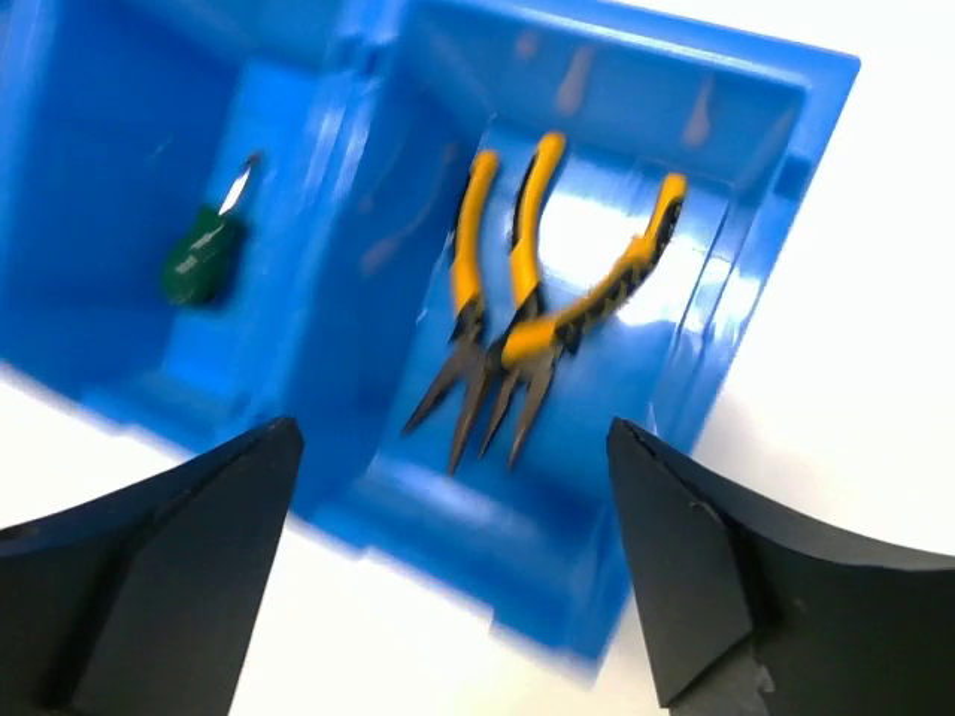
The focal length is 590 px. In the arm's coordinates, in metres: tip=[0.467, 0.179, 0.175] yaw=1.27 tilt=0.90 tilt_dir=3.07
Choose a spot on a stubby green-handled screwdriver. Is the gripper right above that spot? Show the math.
Stubby green-handled screwdriver: at (200, 260)
Where the gripper would land: (544, 395)
Gap right in the picture ~ -0.186 m
Gap up in the picture ~ 0.071 m
Picture right, in the arm's axes = (cos(yaw), sin(yaw)) = (cos(1.27), sin(1.27)) = (0.296, 0.955)
Picture up, in the arm's axes = (-sin(yaw), cos(yaw)) = (-0.955, 0.296)
Move = gap right * picture right + gap up * picture up = -0.186 * (0.296, 0.955) + 0.071 * (-0.955, 0.296) = (-0.123, -0.157) m
Target = tip + move = (0.467, 0.179) + (-0.123, -0.157) = (0.344, 0.022) m
Length of the move = sqrt((-0.123)**2 + (-0.157)**2) = 0.199 m
Lined up (within 0.02 m)? 0.199 >= 0.02, so no
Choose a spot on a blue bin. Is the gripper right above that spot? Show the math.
Blue bin: at (138, 103)
Where the gripper would land: (544, 395)
Gap right in the picture ~ -0.194 m
Gap up in the picture ~ 0.143 m
Picture right, in the arm's axes = (cos(yaw), sin(yaw)) = (cos(1.27), sin(1.27)) = (0.296, 0.955)
Picture up, in the arm's axes = (-sin(yaw), cos(yaw)) = (-0.955, 0.296)
Move = gap right * picture right + gap up * picture up = -0.194 * (0.296, 0.955) + 0.143 * (-0.955, 0.296) = (-0.194, -0.143) m
Target = tip + move = (0.467, 0.179) + (-0.194, -0.143) = (0.273, 0.036) m
Length of the move = sqrt((-0.194)**2 + (-0.143)**2) = 0.241 m
Lined up (within 0.02 m)? 0.241 >= 0.02, so no
